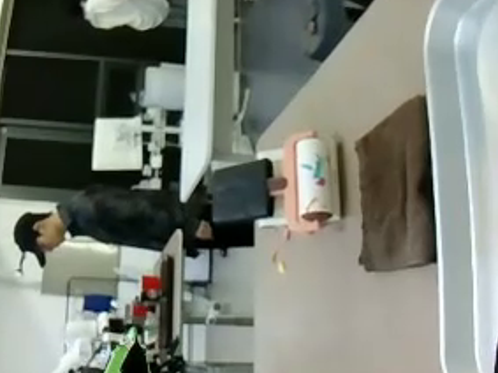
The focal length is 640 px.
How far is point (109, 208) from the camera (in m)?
2.684
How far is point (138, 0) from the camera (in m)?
5.458
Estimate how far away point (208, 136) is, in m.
2.042
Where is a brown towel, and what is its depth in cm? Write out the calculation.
Location: (393, 152)
Edge pixels: (393, 114), (398, 269)
Apparent span = √((398 − 393)² + (269 − 114)²) = 155 px
Actual span ≈ 16.4 cm
Depth = focal length × actual span / apparent span = 640 × 16.4 / 155 = 67.7 cm
